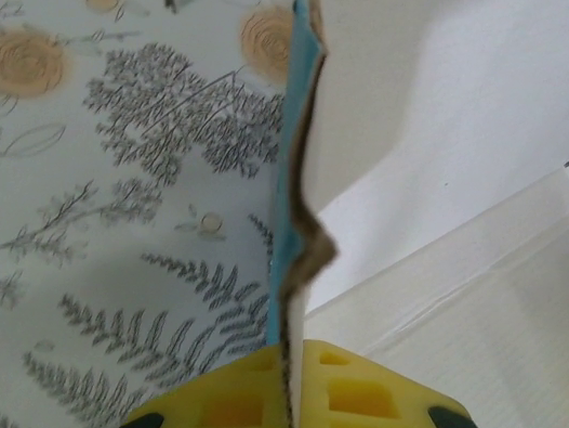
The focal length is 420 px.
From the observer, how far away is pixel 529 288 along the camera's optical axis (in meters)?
0.210

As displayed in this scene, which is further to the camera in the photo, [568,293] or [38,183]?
[568,293]

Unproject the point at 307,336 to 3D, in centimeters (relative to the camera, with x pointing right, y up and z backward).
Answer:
(0.9, -4.7, -16.4)

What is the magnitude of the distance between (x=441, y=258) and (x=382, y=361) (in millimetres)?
56

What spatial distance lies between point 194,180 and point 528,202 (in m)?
0.177

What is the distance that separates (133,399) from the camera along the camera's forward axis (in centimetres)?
13.9

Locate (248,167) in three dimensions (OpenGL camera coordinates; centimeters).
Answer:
(-1.5, 1.9, -17.4)

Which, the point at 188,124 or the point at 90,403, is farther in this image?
the point at 188,124

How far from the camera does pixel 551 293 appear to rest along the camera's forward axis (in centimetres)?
21.4

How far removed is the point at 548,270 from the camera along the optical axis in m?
0.217

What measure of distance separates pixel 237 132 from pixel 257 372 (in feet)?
0.386

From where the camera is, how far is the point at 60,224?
14.4 centimetres

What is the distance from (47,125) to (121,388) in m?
0.096

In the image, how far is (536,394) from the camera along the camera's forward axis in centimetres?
19.5

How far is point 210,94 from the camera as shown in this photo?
176 mm

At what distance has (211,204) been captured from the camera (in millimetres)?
165

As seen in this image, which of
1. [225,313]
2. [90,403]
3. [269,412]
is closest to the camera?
[269,412]

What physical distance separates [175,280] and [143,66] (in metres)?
0.086

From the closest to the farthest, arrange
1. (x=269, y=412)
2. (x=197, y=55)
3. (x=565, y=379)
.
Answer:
(x=269, y=412), (x=197, y=55), (x=565, y=379)

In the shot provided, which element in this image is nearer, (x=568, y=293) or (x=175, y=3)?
(x=175, y=3)

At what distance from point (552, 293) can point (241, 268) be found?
0.164 meters

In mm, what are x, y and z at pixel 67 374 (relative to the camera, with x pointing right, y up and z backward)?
(-69, -51, -135)

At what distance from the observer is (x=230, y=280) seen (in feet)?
0.525
